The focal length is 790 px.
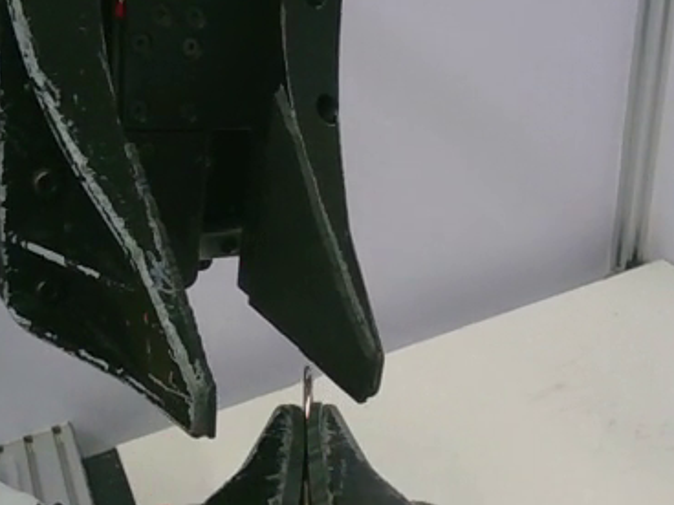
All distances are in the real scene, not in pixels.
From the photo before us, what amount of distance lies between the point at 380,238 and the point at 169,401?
705mm

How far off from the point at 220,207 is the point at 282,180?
1.63 inches

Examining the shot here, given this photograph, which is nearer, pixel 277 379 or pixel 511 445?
pixel 511 445

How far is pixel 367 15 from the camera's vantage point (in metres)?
0.767

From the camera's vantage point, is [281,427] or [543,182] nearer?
[281,427]

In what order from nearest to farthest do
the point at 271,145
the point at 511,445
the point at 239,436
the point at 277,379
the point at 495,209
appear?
the point at 271,145, the point at 511,445, the point at 239,436, the point at 277,379, the point at 495,209

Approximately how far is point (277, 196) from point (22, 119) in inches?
2.73

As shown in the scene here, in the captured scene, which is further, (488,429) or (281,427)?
(488,429)

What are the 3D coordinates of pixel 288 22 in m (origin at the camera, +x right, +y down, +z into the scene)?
(-0.014, -0.062, 0.223)

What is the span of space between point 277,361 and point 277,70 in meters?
0.658

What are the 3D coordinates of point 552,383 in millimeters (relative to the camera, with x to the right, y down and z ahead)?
(218, 134, 801)

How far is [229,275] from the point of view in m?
0.800

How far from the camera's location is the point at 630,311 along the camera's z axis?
2.974 ft

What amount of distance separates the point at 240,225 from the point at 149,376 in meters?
0.088

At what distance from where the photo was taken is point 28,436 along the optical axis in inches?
31.44

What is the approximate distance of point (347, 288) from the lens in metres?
0.202

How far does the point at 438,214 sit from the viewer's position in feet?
2.936

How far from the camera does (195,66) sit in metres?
0.228

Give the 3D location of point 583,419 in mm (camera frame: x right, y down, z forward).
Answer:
(234, 161, 748)

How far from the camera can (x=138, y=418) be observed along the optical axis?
84.0 centimetres

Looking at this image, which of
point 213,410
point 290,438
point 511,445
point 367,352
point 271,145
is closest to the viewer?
point 290,438

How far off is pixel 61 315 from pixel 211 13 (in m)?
0.093

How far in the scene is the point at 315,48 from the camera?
22.8cm
